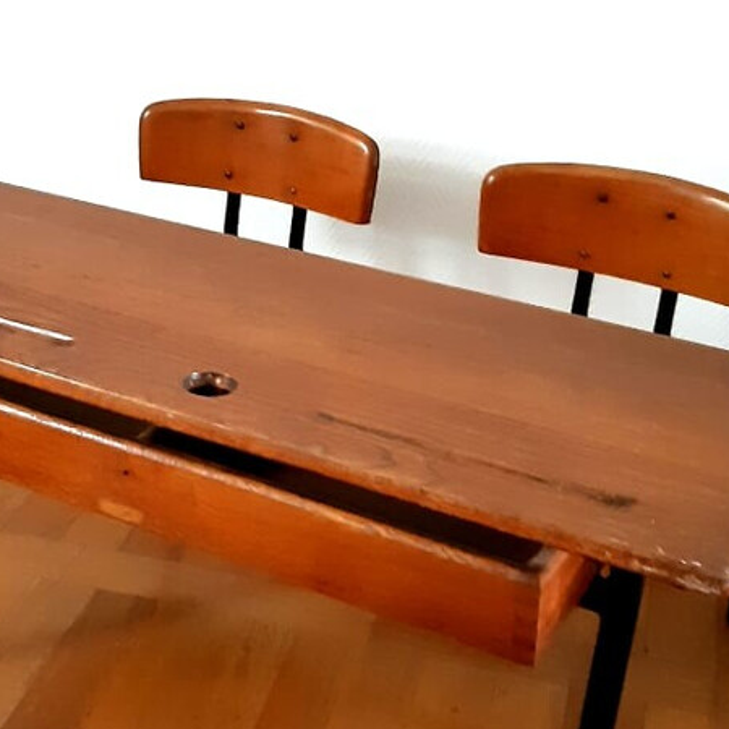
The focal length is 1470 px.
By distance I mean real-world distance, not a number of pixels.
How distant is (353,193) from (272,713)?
0.76 meters

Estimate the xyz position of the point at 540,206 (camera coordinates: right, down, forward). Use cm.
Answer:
(24, -22, 208)

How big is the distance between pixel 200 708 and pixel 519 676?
474 mm

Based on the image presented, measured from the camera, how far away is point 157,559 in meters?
2.36

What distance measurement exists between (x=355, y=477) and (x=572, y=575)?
0.23 metres

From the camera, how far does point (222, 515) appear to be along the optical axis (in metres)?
1.49

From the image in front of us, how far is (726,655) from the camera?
7.43ft

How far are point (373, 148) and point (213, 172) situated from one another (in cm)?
27

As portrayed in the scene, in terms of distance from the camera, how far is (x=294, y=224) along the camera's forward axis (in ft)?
7.39

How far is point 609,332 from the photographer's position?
1.74m

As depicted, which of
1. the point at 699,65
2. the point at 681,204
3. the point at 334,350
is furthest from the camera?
the point at 699,65

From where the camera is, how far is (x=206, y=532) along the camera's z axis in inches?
59.1

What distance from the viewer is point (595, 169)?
204 centimetres

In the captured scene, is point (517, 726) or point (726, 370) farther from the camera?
point (517, 726)

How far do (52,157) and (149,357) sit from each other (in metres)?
1.23

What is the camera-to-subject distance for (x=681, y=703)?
2.14m

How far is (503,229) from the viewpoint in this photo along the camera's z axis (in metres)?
2.11

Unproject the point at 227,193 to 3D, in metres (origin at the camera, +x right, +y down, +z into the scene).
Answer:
(-0.23, -0.28, 2.45)

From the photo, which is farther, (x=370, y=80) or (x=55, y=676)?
(x=370, y=80)

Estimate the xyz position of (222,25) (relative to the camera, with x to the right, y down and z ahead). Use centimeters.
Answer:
(-24, -57, 251)

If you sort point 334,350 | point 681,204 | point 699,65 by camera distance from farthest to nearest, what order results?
1. point 699,65
2. point 681,204
3. point 334,350

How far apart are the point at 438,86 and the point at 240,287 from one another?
32.0 inches
